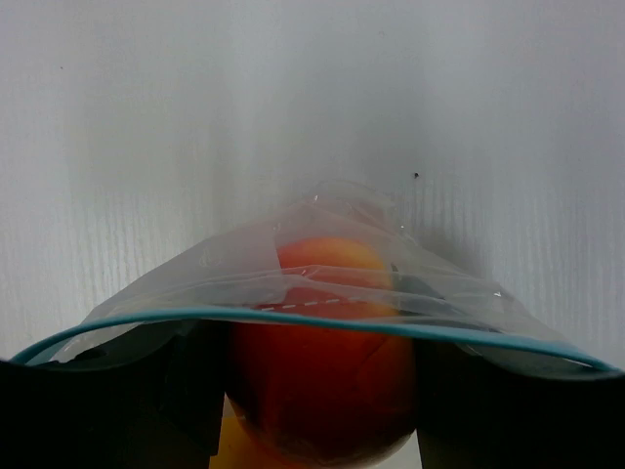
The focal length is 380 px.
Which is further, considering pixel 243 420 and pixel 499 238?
pixel 499 238

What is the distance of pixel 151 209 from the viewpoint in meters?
0.174

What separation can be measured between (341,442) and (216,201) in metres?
0.115

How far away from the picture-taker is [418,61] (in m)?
0.173

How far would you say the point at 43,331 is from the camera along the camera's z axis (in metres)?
0.176

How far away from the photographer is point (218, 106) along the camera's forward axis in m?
0.172

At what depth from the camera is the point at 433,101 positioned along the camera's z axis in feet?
0.570

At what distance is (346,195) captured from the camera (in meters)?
0.175

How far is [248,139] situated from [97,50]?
3.09 inches

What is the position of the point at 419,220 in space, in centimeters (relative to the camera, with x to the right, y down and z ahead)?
(4.7, -0.7, 17.7)

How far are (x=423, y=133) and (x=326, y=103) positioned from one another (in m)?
0.046

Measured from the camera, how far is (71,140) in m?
0.172

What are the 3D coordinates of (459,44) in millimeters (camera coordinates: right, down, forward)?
(65, -87, 172)

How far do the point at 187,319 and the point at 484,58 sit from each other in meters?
0.168

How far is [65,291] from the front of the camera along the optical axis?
0.575 feet

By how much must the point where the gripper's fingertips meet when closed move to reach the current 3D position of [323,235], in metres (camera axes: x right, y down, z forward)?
(0.002, -0.019, 0.025)

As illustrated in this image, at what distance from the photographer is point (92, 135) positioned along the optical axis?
172 mm

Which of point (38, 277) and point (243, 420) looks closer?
point (243, 420)

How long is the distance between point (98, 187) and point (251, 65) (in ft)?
0.292

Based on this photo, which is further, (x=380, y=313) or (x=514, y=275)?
(x=514, y=275)

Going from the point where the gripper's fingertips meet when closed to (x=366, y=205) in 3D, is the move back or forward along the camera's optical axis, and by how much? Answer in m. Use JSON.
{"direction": "forward", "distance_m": 0.026}

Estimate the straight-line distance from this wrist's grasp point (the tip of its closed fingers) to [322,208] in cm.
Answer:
4.0

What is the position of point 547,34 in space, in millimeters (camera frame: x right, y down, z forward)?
(105, -92, 173)

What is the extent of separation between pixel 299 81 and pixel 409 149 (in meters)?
0.059

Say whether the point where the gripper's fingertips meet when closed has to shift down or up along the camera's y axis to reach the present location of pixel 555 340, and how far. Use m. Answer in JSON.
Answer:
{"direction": "down", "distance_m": 0.030}
